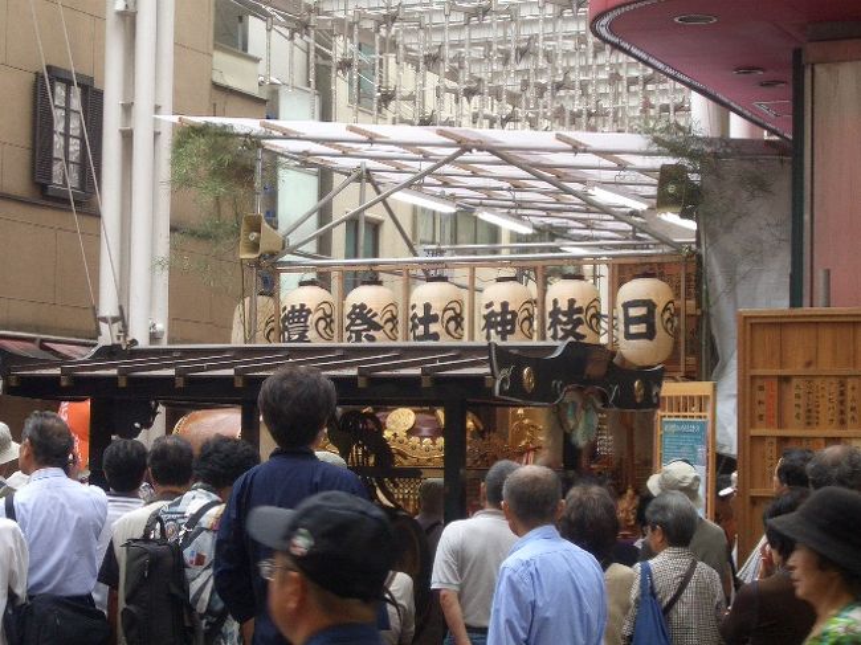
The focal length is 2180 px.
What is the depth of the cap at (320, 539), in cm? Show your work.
Edge pixels: (248, 535), (392, 535)
True span ≈ 24.6 cm
Span in pixels = 392 - 248 = 144 px
Distance from the camera = focal length · true span / span in pixels = 2180 · 24.6 / 144 = 372.4 cm
